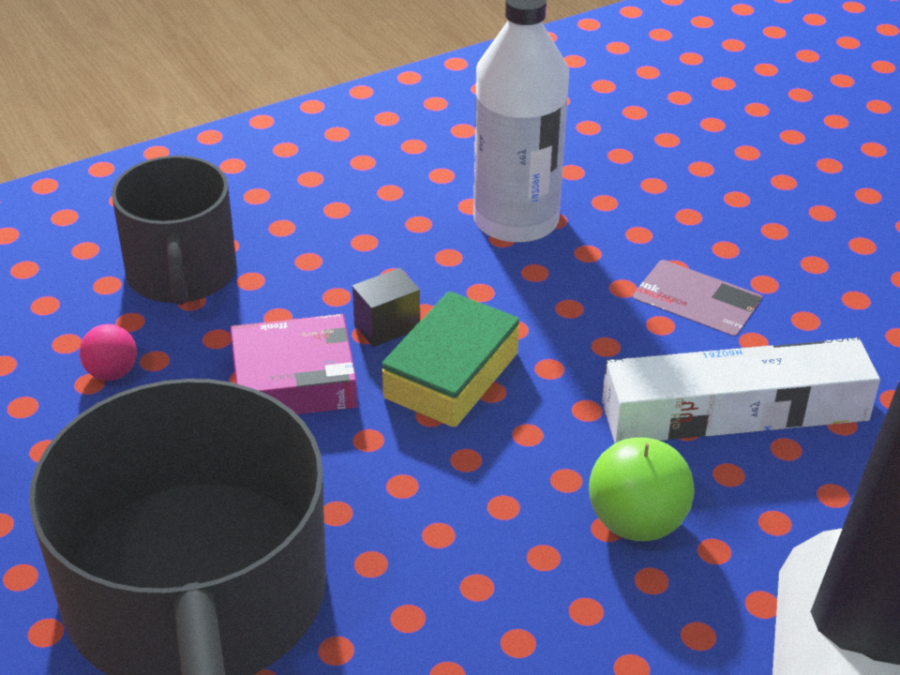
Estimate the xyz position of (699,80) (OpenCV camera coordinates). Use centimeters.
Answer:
(22.9, -23.5, 139.9)

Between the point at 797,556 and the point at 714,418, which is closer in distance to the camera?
the point at 797,556

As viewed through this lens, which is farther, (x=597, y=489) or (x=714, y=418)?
(x=714, y=418)

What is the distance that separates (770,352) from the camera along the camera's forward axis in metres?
1.062

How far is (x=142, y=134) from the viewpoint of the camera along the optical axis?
2.980m

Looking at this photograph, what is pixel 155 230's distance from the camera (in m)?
1.113

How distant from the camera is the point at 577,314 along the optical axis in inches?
45.37

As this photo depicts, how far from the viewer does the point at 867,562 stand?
68.1cm

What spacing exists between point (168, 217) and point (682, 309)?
1.337ft

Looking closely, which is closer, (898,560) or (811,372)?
(898,560)

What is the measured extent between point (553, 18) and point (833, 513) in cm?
245.6

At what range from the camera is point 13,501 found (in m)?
1.008

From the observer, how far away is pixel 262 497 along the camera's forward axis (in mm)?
1006

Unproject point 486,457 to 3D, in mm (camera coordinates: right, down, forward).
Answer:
(25, 81, 1041)

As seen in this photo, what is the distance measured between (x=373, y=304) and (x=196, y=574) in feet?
0.809

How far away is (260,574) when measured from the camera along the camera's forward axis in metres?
0.852

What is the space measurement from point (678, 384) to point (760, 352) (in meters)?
0.069

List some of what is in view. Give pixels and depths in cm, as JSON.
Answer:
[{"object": "box", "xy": [297, 362], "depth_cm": 107.0}, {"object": "bottle", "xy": [520, 128], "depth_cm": 114.6}]
